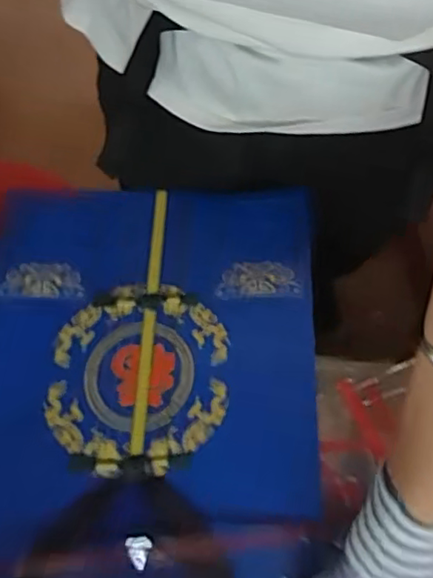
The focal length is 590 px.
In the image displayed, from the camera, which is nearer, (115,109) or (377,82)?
(377,82)

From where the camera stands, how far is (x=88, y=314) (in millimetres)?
534

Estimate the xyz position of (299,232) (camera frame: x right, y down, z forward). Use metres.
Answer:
(0.075, -0.053, 0.527)

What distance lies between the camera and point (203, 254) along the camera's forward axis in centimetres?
54.3

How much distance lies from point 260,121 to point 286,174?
12.1 cm

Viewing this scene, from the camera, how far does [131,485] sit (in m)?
0.487

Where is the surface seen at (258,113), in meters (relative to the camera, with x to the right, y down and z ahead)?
(0.030, -0.126, 0.407)

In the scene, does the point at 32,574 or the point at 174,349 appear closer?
the point at 32,574

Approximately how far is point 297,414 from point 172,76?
278 millimetres

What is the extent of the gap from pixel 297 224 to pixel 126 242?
0.156m

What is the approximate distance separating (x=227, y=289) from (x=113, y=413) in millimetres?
133

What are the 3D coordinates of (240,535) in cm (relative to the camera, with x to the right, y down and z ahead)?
(2.0, 17.0, 46.8)

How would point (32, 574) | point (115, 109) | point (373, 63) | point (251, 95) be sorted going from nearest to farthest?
point (373, 63)
point (251, 95)
point (32, 574)
point (115, 109)

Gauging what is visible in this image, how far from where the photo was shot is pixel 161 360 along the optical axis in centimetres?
51.7

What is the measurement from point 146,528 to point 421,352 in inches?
9.50

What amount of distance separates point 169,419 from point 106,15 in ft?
1.027

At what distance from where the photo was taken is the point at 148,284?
53.8 cm

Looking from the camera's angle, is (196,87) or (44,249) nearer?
(196,87)

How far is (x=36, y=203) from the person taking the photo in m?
0.554

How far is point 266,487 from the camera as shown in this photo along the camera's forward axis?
478mm

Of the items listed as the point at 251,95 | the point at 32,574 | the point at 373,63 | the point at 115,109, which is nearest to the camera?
the point at 373,63

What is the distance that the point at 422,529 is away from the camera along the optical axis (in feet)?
1.152

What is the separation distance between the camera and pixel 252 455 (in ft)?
1.598
